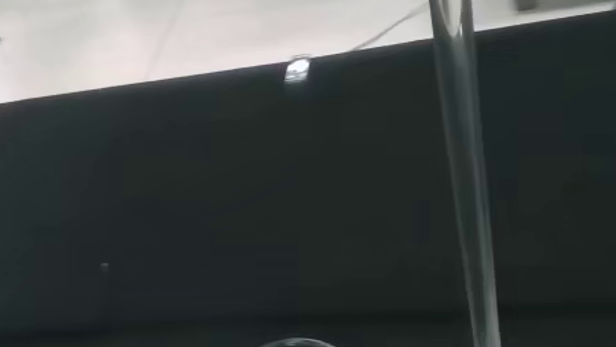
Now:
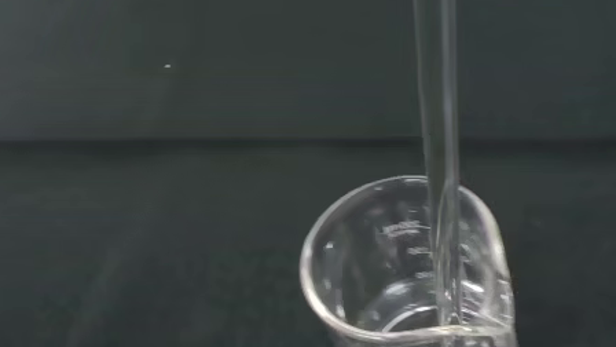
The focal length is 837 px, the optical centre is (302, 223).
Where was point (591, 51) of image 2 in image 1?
[435, 241]
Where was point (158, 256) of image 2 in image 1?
out of view
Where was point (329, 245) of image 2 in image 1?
out of view
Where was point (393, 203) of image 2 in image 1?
out of view
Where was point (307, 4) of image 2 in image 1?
[217, 212]
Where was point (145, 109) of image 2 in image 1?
[84, 302]
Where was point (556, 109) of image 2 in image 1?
[411, 286]
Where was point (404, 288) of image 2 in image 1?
out of view
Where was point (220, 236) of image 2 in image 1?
out of view
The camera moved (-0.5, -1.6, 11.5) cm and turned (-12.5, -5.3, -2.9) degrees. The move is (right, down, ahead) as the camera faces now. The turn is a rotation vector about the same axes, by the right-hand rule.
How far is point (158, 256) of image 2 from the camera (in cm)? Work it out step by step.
Same point in image 1: out of view, so can't triangulate
Estimated depth: about 44.3 cm
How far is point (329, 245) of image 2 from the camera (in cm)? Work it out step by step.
Same point in image 1: out of view, so can't triangulate
Estimated depth: about 30.5 cm
